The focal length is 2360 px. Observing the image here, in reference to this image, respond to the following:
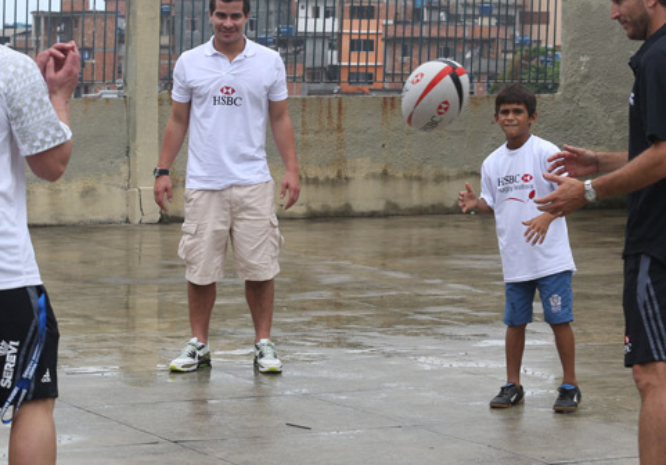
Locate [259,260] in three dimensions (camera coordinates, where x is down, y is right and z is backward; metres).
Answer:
(0.16, -0.41, -13.10)

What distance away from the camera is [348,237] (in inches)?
936

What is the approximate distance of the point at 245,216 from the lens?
516 inches

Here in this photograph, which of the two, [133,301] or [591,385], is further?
[133,301]

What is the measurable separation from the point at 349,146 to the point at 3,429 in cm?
1690

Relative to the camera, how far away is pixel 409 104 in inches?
665

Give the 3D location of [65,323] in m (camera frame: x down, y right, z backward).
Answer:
(0.59, -1.74, -15.32)

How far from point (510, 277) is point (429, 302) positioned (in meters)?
5.31

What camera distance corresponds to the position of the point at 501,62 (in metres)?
28.7

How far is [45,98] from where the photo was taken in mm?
7221

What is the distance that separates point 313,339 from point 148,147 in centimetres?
1151

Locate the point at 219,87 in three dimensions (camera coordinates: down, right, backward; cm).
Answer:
(-80, -63, -1312)

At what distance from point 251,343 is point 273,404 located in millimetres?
2791

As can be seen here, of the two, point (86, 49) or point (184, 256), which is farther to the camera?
point (86, 49)

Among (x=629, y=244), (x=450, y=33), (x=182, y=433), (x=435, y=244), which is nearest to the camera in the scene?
(x=629, y=244)

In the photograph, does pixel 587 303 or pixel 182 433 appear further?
pixel 587 303

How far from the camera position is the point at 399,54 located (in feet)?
92.0

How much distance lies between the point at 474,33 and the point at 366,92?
1.65m

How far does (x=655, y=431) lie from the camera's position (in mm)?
8023

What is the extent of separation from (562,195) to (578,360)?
5206 millimetres

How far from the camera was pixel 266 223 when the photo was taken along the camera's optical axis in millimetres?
13127

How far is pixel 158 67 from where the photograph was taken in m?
26.1

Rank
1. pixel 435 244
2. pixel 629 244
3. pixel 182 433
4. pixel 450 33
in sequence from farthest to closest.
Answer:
pixel 450 33 > pixel 435 244 > pixel 182 433 > pixel 629 244
